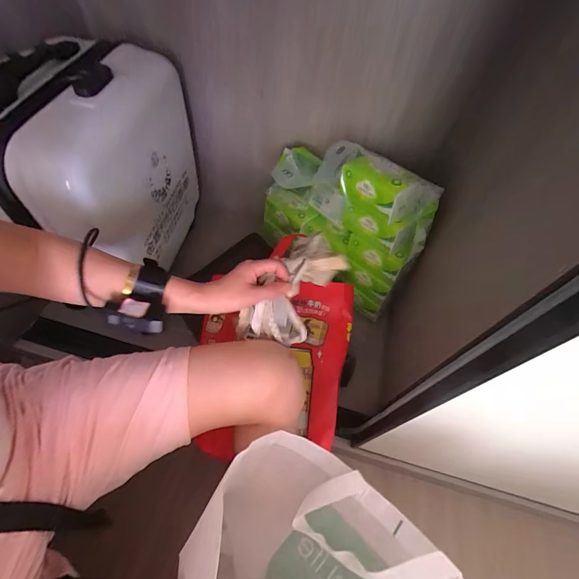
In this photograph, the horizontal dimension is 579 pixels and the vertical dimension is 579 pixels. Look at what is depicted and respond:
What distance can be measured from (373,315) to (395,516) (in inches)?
18.01

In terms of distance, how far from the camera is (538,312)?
0.733 ft

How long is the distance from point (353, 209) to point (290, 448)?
46.0cm

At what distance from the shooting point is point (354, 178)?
0.612 m

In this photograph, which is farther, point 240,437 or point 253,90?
point 253,90

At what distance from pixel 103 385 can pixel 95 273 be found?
14.0 cm

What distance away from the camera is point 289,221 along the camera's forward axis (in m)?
0.840

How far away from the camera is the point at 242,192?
3.057 ft

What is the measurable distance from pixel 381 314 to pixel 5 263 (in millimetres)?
722

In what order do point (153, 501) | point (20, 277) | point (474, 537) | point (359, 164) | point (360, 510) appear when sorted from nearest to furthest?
point (20, 277) → point (360, 510) → point (153, 501) → point (359, 164) → point (474, 537)

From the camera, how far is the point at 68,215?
464mm

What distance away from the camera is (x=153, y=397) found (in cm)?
40.8

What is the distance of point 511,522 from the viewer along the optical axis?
103.8 cm

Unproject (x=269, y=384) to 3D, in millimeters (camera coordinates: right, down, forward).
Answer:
(-28, 131, 441)

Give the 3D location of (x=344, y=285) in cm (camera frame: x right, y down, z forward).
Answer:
(11.4, -0.9, 67.1)

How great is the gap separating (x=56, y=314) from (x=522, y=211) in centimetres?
110.3

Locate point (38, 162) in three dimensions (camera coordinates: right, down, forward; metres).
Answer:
(-0.334, -0.170, 0.427)

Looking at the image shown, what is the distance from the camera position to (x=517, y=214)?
718 millimetres

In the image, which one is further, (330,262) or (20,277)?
(330,262)

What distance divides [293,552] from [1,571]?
0.304 meters

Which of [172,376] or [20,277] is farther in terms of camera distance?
[172,376]

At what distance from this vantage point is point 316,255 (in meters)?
0.469

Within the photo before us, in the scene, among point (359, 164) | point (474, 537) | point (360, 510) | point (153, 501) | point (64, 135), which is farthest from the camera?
point (474, 537)
